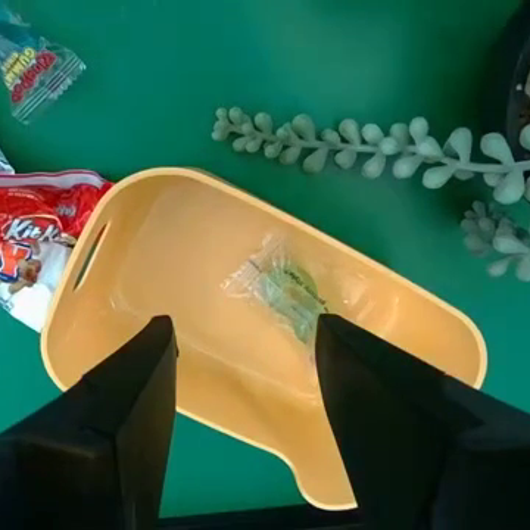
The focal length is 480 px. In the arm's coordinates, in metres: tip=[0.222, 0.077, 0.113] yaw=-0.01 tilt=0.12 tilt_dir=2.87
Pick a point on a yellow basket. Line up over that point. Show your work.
Yellow basket: pixel (215, 308)
Spot straight below the gripper: (252, 223)
Gap right in the image ≈ -0.017 m
Gap up in the image ≈ -0.043 m
Image right, in the arm's axes = (cos(yaw), sin(yaw)) = (cos(-0.01), sin(-0.01)) = (1.000, -0.010)
Image up, in the arm's axes = (-sin(yaw), cos(yaw)) = (0.010, 1.000)
Move = gap right · image right + gap up · image up = -0.017 · (1.000, -0.010) + (-0.043) · (0.010, 1.000) = (-0.017, -0.043) m
Goal = tip + move = (0.222, 0.077) + (-0.017, -0.043) = (0.205, 0.034) m
Distance to move = √((-0.017)² + (-0.043)²) = 0.046 m
Lined up before moving (within 0.02 m)? 0.046 ≥ 0.02, so no
